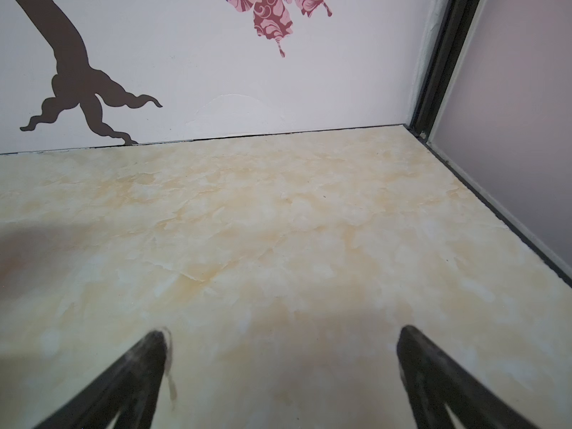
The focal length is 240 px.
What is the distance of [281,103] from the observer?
1.449 ft

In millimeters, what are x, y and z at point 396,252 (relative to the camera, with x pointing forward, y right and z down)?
(242, 109, 35)

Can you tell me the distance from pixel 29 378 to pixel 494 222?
433 mm

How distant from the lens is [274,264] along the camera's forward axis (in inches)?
9.27

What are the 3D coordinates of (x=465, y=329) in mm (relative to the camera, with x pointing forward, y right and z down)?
(191, 137, 82)

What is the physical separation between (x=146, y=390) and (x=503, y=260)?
0.294m

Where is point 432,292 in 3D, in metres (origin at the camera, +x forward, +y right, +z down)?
(0.212, 0.125, 0.062)

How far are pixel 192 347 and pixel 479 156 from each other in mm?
437

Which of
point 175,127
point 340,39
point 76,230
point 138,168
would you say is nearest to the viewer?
point 76,230

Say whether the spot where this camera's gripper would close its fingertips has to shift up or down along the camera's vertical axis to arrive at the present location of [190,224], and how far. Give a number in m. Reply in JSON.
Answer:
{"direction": "up", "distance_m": 0.036}

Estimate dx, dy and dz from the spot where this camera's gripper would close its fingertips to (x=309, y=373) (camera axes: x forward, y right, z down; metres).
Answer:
(0.077, 0.019, 0.057)

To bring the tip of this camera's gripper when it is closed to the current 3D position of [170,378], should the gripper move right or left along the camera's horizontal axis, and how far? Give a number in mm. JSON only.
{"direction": "left", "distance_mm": 78}

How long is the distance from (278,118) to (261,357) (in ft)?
1.270

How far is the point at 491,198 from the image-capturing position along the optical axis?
346 mm

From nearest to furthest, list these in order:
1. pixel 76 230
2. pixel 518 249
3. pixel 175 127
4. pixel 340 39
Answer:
pixel 518 249, pixel 76 230, pixel 340 39, pixel 175 127

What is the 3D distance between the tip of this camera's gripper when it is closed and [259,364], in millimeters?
98

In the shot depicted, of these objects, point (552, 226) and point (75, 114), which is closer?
point (552, 226)

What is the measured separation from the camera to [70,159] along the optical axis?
0.384m

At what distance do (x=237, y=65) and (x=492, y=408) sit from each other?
1.520ft

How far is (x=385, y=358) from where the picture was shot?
0.178 m

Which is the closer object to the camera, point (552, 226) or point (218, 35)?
point (552, 226)

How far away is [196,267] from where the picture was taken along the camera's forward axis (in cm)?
23.5

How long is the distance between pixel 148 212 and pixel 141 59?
26.4cm

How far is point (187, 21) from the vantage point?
1.183 ft

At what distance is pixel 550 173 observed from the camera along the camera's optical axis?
275 millimetres

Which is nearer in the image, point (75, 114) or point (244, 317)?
point (244, 317)

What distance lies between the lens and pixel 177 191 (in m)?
0.319
